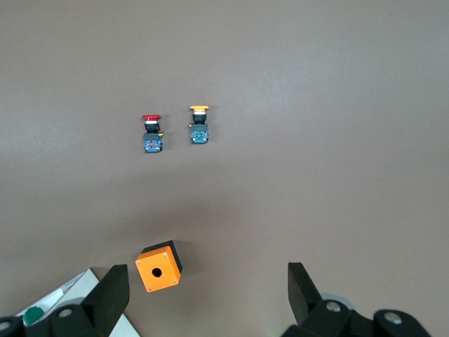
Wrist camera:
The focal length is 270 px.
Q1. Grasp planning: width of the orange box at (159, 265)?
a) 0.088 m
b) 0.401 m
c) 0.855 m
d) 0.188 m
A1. a

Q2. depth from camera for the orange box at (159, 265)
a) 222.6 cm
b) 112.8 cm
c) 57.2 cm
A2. c

